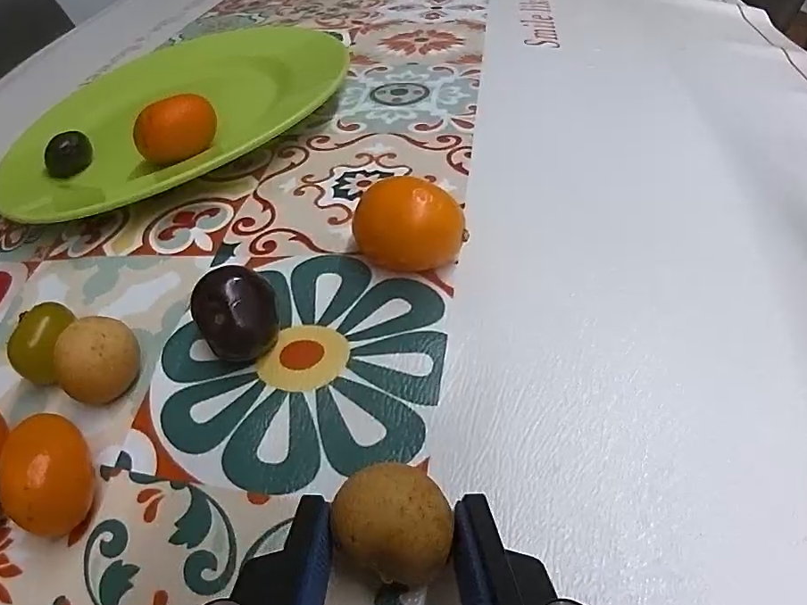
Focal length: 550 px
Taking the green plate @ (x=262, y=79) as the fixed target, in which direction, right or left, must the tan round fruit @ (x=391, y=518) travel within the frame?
Left.
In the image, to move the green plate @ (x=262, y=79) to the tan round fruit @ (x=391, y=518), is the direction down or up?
Down.
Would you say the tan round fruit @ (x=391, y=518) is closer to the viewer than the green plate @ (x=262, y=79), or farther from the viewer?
Closer.
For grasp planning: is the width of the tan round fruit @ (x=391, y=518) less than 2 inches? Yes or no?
Yes.
